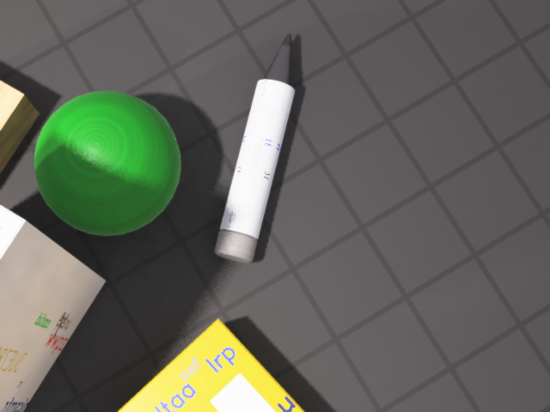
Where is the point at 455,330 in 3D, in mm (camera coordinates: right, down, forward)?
(86, 59, 489)

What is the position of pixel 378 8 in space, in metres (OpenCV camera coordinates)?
(0.053, -0.101, 0.521)

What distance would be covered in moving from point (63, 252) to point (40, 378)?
0.347 ft

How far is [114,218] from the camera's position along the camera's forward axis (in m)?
0.45

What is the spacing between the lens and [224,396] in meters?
0.46

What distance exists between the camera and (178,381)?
18.02 inches

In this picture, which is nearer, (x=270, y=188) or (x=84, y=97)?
(x=84, y=97)

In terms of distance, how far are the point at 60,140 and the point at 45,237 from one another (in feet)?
0.29

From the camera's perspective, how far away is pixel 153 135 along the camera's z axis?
0.45 metres

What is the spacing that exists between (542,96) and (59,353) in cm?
26.8

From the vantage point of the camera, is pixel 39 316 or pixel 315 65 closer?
pixel 39 316

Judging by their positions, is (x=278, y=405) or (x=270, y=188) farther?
(x=270, y=188)

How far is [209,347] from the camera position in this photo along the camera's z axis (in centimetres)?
46.1

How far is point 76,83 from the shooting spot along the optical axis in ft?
1.69

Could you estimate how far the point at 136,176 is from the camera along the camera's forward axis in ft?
1.46

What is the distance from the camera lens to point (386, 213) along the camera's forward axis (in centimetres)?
50.1

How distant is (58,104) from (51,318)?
126 millimetres
